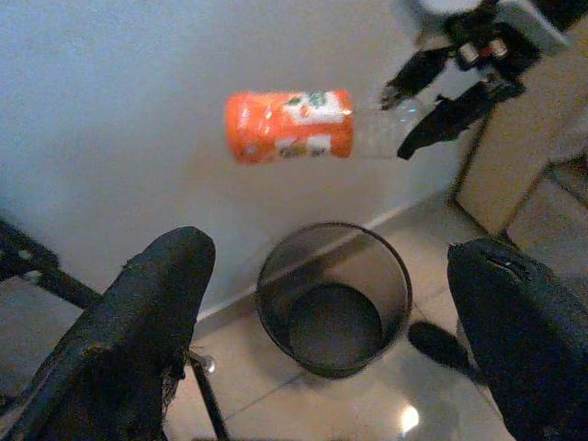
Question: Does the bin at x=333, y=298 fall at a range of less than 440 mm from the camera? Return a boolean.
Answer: false

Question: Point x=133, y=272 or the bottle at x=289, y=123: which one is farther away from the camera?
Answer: the bottle at x=289, y=123

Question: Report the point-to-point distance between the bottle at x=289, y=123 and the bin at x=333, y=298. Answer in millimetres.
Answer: approx. 604 mm

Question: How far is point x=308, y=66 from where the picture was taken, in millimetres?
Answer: approx. 454 mm

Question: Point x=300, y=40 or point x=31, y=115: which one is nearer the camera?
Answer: point x=31, y=115

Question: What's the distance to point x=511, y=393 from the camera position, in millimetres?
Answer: approx. 75 mm

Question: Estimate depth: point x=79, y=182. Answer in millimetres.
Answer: approx. 418 mm

